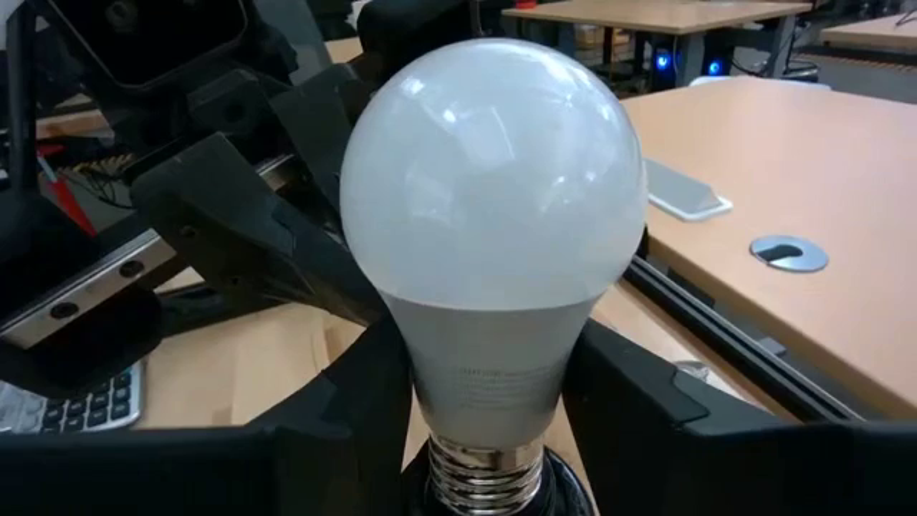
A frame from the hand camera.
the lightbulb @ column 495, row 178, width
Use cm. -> Close to 4.9 centimeters.
